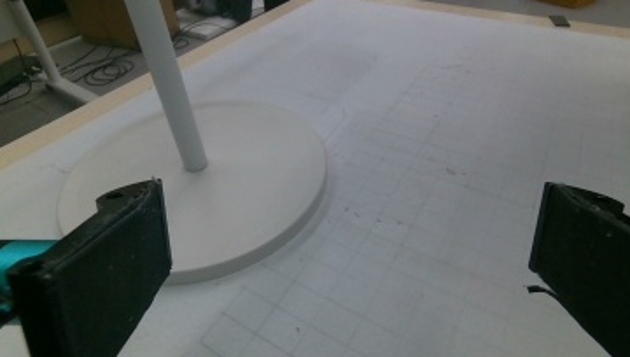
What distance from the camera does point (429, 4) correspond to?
2.085 ft

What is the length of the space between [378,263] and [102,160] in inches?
9.64

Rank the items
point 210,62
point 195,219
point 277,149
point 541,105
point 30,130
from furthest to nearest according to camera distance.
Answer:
1. point 30,130
2. point 210,62
3. point 541,105
4. point 277,149
5. point 195,219

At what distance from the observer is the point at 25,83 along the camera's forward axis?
2.014m

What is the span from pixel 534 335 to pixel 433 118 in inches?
8.61

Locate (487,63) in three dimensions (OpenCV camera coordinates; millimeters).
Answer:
(208, -139, 457)

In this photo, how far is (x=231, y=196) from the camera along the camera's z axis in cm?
28.2

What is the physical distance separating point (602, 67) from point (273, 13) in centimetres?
46.7

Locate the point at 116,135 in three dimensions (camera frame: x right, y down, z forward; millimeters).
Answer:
(-183, -40, 346)

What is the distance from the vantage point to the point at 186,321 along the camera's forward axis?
0.220 metres

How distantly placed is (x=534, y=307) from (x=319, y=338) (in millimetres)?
126

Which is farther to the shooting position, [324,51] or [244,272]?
[324,51]

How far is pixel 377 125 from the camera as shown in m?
0.366

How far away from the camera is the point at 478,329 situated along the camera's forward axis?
210mm

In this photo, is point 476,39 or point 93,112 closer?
point 93,112

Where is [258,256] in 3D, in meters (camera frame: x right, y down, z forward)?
(-0.037, 0.051, 0.248)

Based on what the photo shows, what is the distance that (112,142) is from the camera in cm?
33.9

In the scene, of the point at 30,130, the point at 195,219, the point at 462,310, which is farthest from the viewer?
the point at 30,130

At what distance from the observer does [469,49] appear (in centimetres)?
49.1

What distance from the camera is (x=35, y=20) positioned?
2.284 meters

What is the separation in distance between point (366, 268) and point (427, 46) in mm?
367

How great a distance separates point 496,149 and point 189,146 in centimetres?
25.7

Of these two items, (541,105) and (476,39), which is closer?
(541,105)
